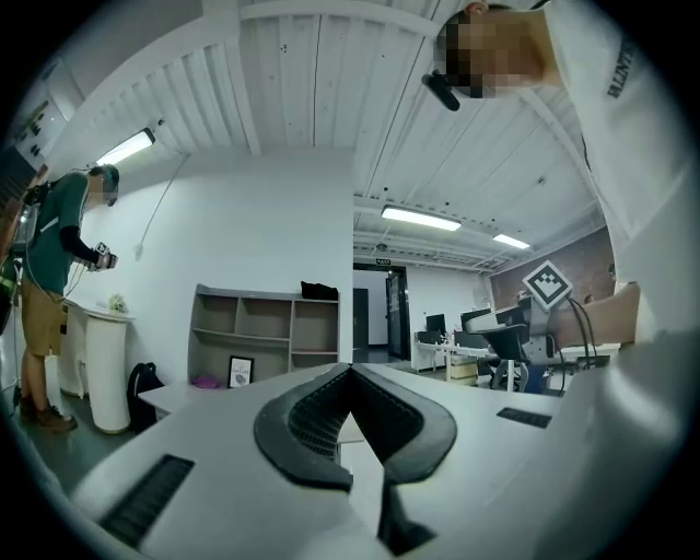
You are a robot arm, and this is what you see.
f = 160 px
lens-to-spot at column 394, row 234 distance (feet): 9.9
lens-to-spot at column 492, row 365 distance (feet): 6.8
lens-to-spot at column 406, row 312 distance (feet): 12.8
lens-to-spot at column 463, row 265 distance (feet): 13.6
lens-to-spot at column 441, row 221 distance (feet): 6.5
